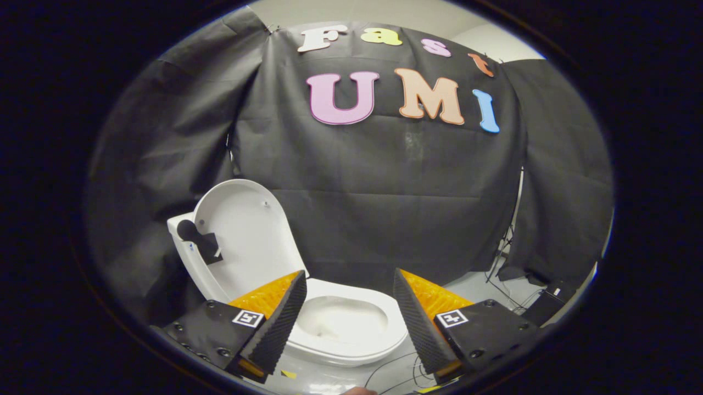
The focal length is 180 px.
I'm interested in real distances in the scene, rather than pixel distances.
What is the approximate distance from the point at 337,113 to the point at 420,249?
76.1cm

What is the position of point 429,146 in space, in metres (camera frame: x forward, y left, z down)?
(0.655, -0.296, -0.270)

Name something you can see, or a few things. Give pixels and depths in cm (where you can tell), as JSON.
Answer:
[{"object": "toilet", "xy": [351, 329]}, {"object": "seat", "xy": [384, 340]}, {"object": "tank", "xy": [184, 242]}, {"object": "floor", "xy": [483, 288], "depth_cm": 76.0}]

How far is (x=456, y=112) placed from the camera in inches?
24.00

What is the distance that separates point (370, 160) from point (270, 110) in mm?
526

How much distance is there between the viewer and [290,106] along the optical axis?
633 mm

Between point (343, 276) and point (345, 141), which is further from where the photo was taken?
point (343, 276)

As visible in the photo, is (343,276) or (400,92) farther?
(343,276)

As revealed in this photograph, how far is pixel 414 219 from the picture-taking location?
0.722m

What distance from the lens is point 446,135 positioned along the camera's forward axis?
0.642 metres

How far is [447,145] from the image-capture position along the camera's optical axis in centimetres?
65.3

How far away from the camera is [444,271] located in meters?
0.812

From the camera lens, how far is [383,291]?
2.697 feet

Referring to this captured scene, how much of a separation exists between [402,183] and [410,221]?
184mm

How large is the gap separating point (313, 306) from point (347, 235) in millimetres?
378

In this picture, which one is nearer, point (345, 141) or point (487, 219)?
point (345, 141)

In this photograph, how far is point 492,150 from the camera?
65.6 centimetres

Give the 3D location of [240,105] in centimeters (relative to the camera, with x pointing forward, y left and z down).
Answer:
(57.9, 54.0, -52.9)
